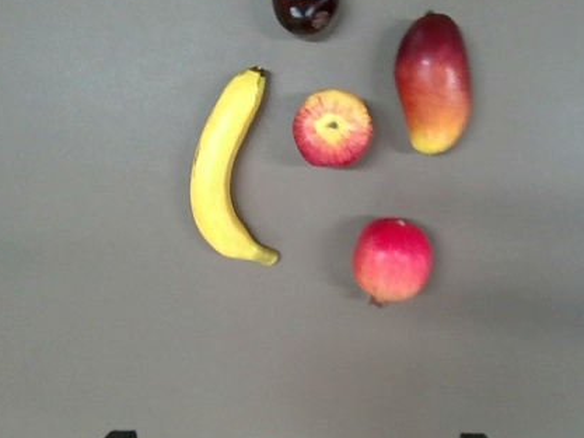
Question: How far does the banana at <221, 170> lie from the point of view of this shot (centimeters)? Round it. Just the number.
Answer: 53

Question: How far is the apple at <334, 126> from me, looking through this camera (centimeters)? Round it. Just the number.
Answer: 48

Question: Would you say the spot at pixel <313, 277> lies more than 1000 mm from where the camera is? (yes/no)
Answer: No.

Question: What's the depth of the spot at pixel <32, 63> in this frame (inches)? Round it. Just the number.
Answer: 23

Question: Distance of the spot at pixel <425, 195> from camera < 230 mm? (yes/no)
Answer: No.

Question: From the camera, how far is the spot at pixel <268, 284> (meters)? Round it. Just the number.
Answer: 0.58

